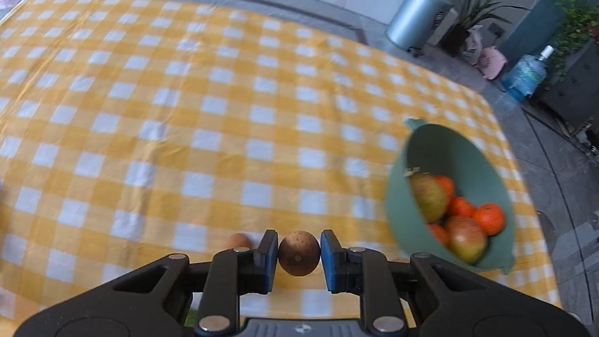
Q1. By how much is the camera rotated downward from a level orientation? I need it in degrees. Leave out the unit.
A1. 53

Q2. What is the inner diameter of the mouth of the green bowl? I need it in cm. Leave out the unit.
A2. 19

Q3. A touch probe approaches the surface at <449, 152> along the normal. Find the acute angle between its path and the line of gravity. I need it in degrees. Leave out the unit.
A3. 72

